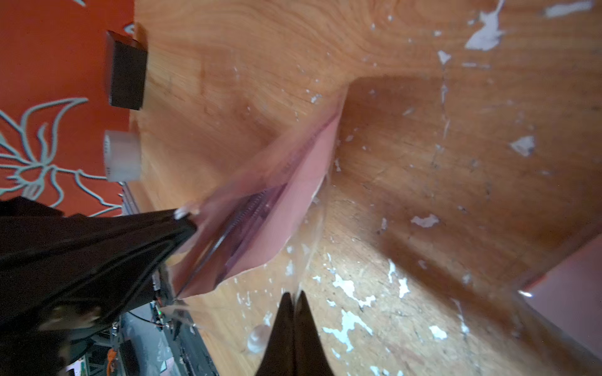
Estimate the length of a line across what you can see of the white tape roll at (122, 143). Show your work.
Physical size ≈ 9.1 cm
Edges: (122, 132), (122, 181)
Size in pixels = 181 - 132 = 49 px
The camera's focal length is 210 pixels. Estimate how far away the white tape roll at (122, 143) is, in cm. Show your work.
Distance from the camera = focal length × physical size / size in pixels = 210 × 9.1 / 49 = 39.0 cm
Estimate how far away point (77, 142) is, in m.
0.459
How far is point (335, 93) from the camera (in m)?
0.131
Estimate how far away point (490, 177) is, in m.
0.086
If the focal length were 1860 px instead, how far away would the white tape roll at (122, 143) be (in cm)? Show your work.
Distance from the camera = focal length × physical size / size in pixels = 1860 × 9.1 / 49 = 345.4 cm
